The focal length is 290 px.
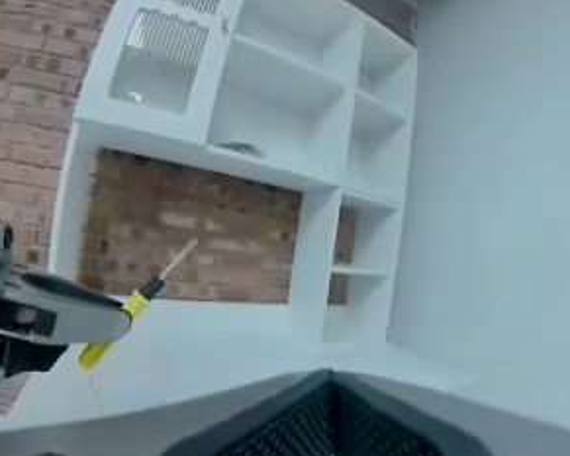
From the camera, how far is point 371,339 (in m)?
0.98

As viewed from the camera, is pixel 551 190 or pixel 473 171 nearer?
pixel 551 190

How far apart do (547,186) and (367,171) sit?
2.200 ft

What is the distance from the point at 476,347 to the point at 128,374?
1.09 metres

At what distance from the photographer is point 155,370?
621mm

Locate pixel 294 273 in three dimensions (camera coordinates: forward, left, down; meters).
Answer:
(1.034, -0.032, 0.158)

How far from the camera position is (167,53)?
73.6 cm

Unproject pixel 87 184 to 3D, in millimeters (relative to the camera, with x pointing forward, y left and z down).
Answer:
(844, 601, -128)

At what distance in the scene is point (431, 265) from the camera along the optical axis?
1125 mm

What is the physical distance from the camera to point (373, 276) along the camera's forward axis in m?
1.03

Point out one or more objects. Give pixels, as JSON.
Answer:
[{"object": "screwdriver", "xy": [142, 302]}]

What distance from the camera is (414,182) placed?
1.27 metres

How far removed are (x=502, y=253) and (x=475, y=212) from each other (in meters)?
0.20

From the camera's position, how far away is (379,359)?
81.5 cm

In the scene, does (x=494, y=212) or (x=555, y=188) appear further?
(x=494, y=212)

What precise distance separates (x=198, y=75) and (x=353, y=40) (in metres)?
0.56

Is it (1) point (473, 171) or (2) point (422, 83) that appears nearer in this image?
(1) point (473, 171)

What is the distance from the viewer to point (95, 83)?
0.58 meters
